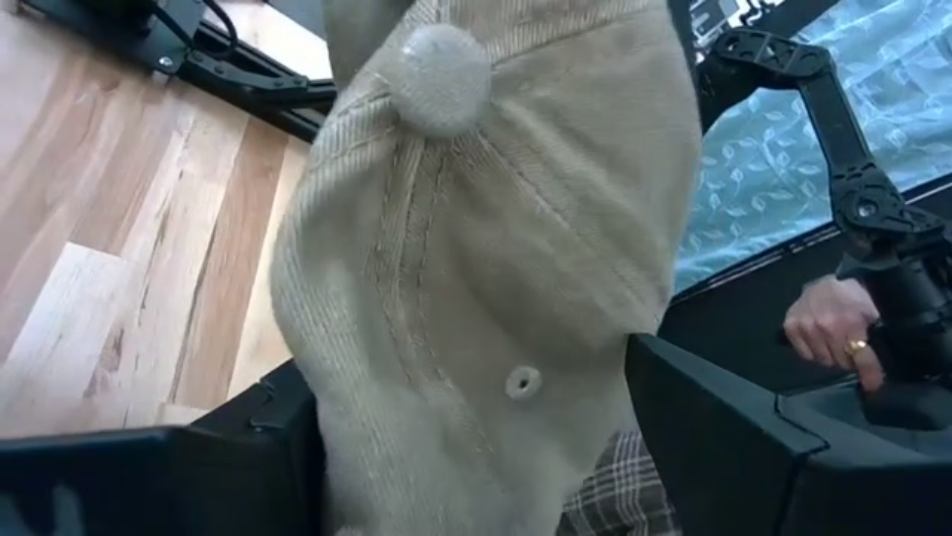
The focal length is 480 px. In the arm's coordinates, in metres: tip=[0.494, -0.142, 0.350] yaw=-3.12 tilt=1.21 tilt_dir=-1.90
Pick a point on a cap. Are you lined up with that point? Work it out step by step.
Cap: at (491, 253)
Going straight down, the gripper lands at: (523, 356)
Offset right in the picture ≈ -0.025 m
Offset up in the picture ≈ 0.005 m
Picture right, in the arm's axes = (cos(yaw), sin(yaw)) = (cos(-3.12), sin(-3.12)) = (-1.000, -0.022)
Picture up, in the arm's axes = (-sin(yaw), cos(yaw)) = (0.022, -1.000)
Move = offset right · picture right + offset up · picture up = -0.025 · (-1.000, -0.022) + 0.005 · (0.022, -1.000) = (0.025, -0.004) m
Goal = tip + move = (0.494, -0.142) + (0.025, -0.004) = (0.519, -0.146) m
Distance to move = √(0.025² + (-0.004)²) = 0.025 m
Lined up (within 0.02 m)? 0.025 ≥ 0.02, so no
